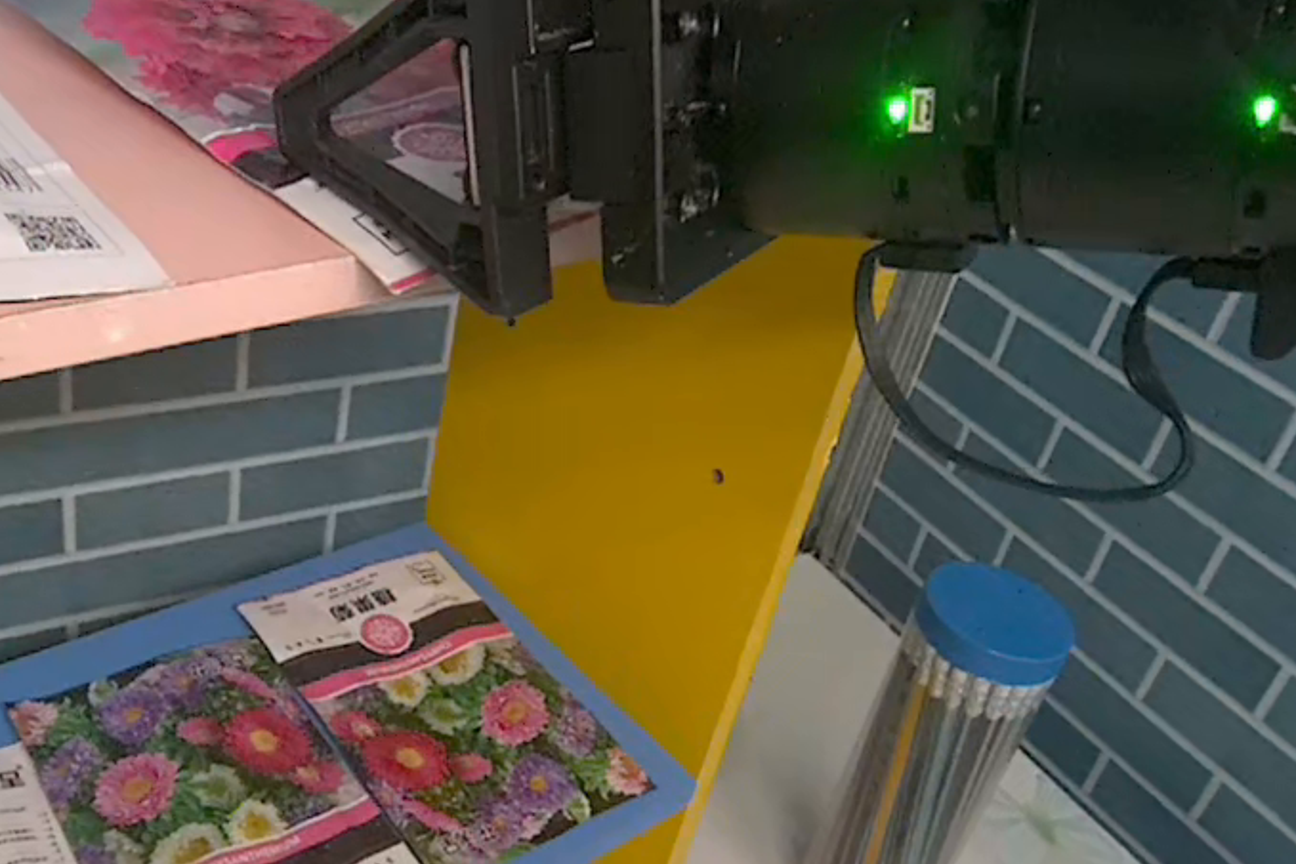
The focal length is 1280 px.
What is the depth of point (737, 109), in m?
0.253
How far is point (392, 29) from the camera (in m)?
0.271
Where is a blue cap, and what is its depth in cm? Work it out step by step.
Location: (983, 615)
Opposite edges: (921, 601), (1071, 651)
Apparent size = √((1071 - 921)² + (651 - 601)²) = 158 px
True size ≈ 6.8 cm
Depth = focal length × true size / apparent size = 1280 × 6.8 / 158 = 55.1 cm
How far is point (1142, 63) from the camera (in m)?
0.200
